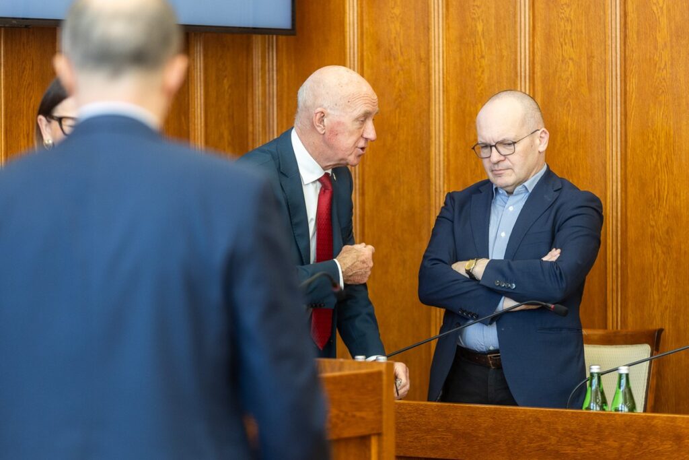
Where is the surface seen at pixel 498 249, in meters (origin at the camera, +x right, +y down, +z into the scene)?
(0.58, 0.07, 6.48)

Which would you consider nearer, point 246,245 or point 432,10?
point 246,245

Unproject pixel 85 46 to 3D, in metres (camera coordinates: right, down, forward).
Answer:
(-0.34, -0.24, 2.26)

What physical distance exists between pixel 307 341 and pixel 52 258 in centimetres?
40

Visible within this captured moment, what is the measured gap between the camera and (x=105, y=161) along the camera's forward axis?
229 centimetres

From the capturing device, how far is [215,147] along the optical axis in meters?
8.44

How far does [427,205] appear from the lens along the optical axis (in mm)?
8316

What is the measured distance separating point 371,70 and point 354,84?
78.0 inches

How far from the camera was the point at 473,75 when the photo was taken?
26.8 feet

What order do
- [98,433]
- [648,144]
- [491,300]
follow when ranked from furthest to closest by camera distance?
[648,144], [491,300], [98,433]

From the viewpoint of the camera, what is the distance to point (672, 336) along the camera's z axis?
7.57m

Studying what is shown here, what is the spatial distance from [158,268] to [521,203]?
14.5ft

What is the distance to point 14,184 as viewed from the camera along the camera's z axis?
7.46ft

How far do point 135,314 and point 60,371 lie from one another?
0.42ft

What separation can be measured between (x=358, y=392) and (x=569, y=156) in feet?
14.6

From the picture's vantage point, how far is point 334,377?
11.4ft

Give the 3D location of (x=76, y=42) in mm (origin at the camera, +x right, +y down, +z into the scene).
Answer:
(-353, -247, 2280)

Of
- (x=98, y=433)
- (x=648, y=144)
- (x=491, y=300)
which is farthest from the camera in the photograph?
(x=648, y=144)

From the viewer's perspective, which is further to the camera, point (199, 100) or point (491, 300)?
point (199, 100)

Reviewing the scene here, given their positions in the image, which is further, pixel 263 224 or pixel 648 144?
pixel 648 144

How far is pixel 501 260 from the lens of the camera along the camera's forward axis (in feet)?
20.2

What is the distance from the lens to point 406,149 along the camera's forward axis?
8.34 meters

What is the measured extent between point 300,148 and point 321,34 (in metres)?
2.43
